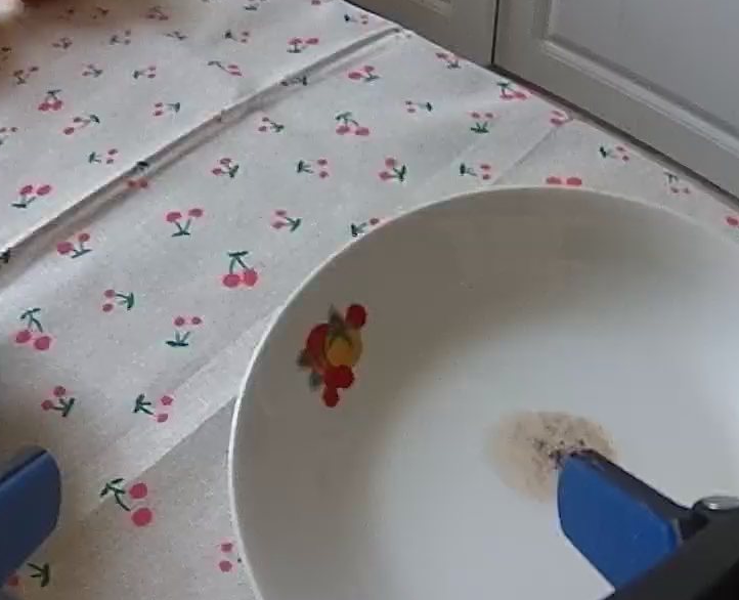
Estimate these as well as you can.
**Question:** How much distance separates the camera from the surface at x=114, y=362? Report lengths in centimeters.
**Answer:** ~23.9 centimeters

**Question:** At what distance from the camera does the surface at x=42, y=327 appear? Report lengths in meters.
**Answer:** ~0.247 meters

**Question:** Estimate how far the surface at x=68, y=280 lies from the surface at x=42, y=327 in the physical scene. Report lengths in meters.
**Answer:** ~0.022 meters

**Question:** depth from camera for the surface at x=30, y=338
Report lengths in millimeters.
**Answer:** ~244 millimeters

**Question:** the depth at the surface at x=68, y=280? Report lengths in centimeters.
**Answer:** ~26.1 centimeters

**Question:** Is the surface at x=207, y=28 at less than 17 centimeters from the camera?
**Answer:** No

